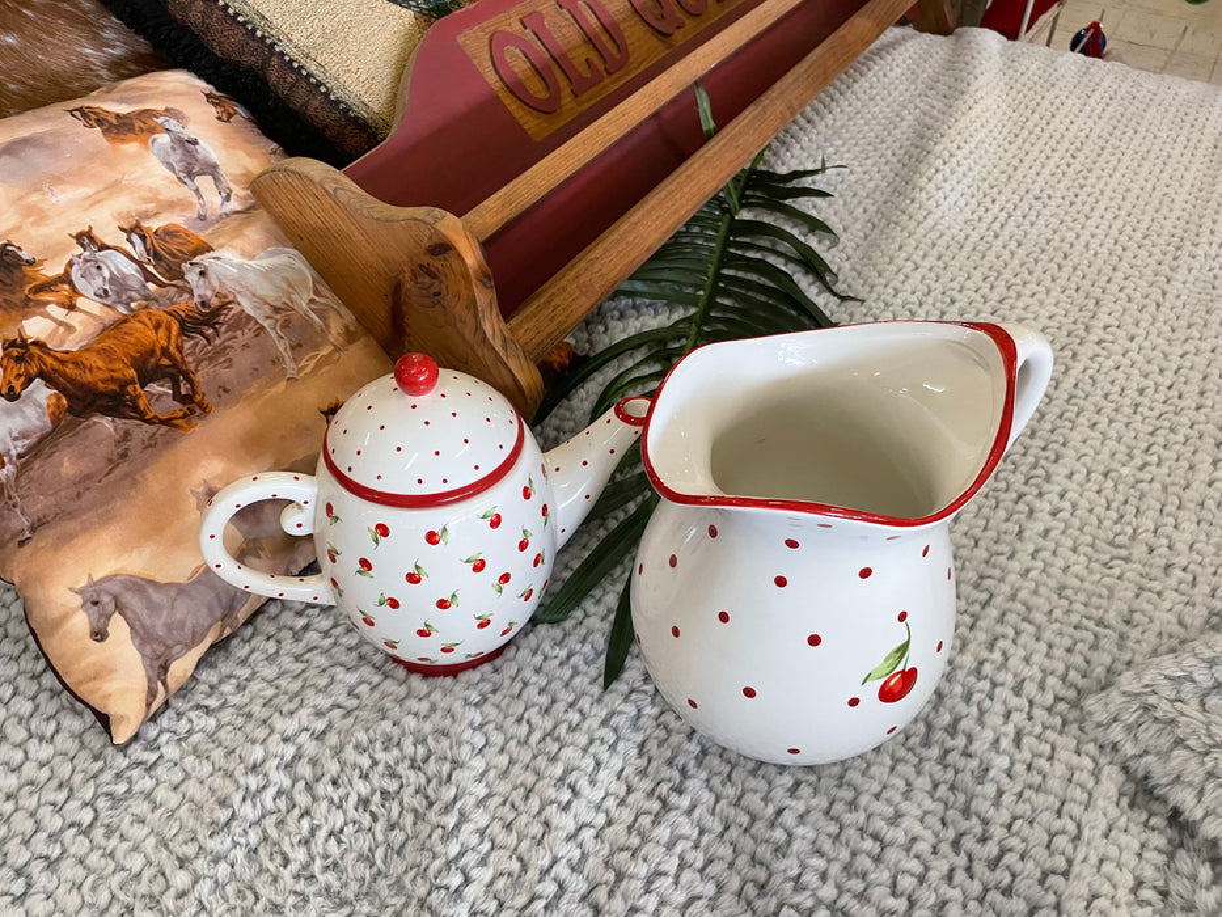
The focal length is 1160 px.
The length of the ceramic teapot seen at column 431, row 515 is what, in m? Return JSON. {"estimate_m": 0.225}
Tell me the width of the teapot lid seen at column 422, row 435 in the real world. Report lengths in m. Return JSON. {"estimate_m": 0.099}
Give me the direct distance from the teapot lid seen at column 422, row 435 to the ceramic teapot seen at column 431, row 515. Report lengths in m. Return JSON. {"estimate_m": 0.039}
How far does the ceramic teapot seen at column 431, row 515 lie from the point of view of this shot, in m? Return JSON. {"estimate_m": 0.564}
